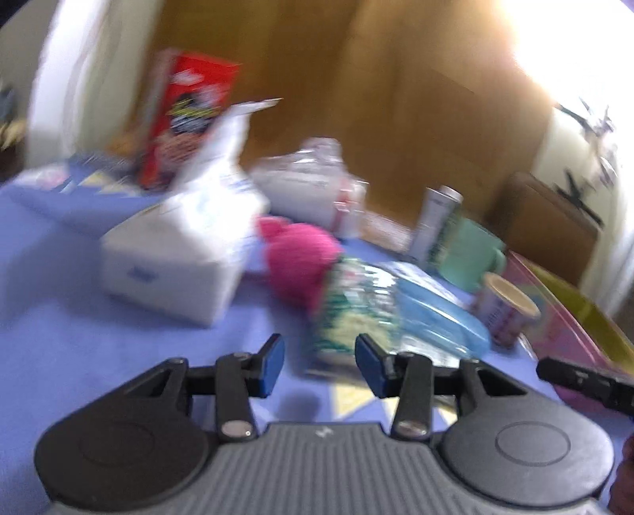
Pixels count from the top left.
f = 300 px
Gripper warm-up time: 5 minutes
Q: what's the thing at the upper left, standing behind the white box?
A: a red packet
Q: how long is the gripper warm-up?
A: 5 minutes
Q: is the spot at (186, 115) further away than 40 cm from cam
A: No
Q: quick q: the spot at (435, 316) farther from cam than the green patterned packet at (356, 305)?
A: Yes
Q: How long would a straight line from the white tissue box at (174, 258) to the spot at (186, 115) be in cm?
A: 23.7
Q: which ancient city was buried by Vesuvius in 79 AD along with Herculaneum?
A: Pompeii
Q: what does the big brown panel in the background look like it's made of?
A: It looks like it's made of wood.
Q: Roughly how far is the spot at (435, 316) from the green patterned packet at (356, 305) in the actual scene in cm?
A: 8.8
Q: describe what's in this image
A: A black and grey two-fingered gripper faces a table with a blue cloth, cluttered with a white box, a red packet, a pink round item, a green mug and other small household things.
